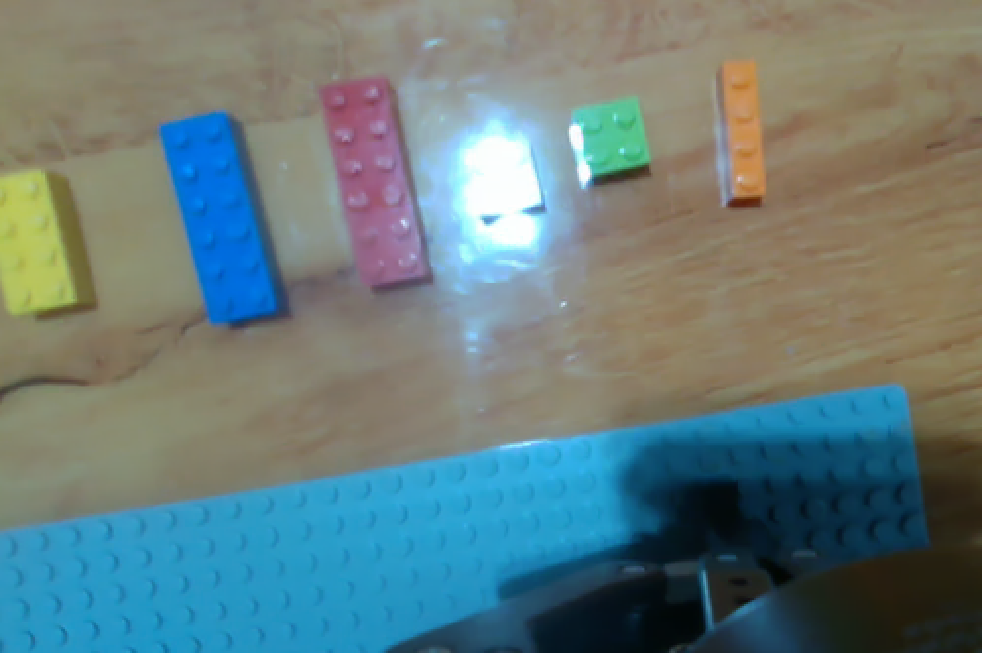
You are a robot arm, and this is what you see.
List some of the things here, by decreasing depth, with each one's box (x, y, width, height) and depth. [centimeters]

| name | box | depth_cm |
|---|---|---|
| orange lego brick | [718, 61, 48, 146] | 21.4 |
| green lego brick | [571, 98, 80, 85] | 21.4 |
| blue lego brick | [159, 112, 122, 213] | 21.3 |
| red lego brick | [321, 77, 110, 210] | 21.3 |

